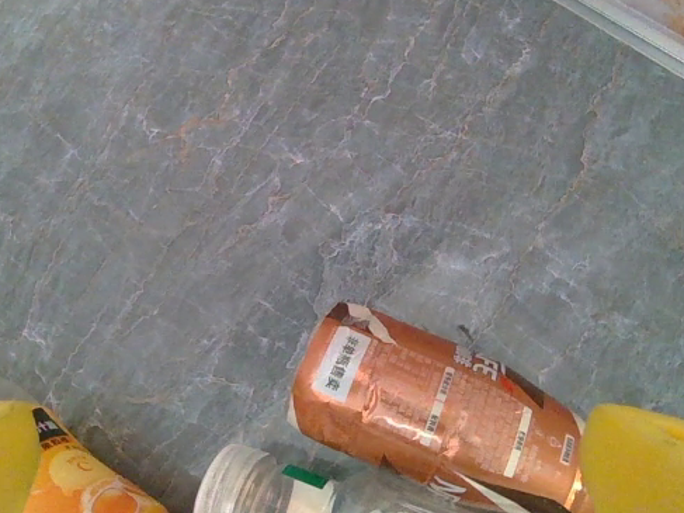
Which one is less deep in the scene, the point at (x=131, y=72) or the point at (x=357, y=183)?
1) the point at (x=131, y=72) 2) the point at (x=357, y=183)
2) the point at (x=357, y=183)
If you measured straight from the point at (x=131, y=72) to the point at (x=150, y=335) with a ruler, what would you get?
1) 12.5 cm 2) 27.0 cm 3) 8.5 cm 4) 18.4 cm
4) 18.4 cm
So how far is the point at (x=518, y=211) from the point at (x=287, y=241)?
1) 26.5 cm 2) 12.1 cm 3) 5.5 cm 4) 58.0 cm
2) 12.1 cm
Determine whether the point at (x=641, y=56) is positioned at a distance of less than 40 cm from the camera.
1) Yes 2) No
1) Yes
